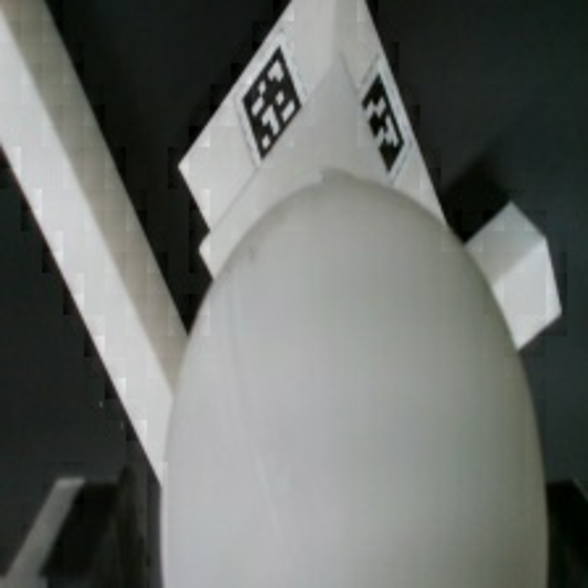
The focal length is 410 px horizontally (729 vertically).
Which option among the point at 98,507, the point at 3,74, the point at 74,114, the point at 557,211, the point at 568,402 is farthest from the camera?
the point at 568,402

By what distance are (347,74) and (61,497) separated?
9.4 centimetres

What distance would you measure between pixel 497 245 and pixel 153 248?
154 millimetres

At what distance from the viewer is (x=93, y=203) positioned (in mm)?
167

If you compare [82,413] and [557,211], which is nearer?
[557,211]

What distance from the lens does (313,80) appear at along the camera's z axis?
168 mm

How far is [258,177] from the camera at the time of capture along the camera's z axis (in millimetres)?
130

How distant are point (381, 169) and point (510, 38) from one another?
0.090m

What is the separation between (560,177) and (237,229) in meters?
0.152

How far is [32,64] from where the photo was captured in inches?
6.21

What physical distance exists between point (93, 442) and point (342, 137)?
0.169 m

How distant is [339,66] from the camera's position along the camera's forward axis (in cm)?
12.4

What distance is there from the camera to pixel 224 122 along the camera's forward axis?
0.179 metres

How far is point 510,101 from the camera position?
18.3 cm

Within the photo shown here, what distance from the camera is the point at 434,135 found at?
186mm

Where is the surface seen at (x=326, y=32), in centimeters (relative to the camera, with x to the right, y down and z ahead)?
(1.2, -5.8, 16.7)

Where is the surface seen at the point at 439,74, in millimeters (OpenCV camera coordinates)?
(61, -52, 181)

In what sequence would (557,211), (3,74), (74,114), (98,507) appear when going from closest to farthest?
(98,507)
(3,74)
(74,114)
(557,211)

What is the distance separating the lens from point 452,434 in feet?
0.193

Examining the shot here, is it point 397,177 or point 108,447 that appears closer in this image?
point 397,177

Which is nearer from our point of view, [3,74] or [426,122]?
[3,74]

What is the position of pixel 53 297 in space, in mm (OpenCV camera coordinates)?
(-119, 2, 202)

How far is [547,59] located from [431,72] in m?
0.049
